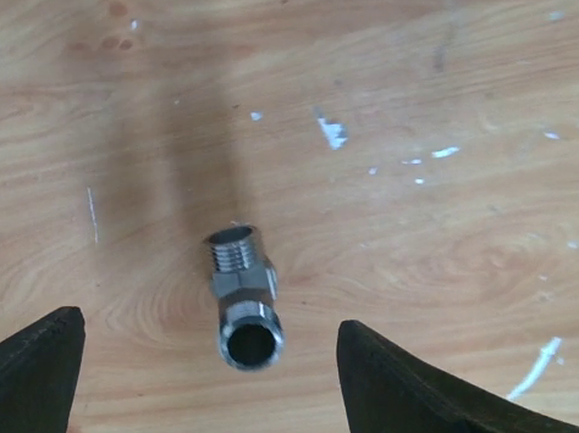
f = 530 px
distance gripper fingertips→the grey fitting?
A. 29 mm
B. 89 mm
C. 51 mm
A
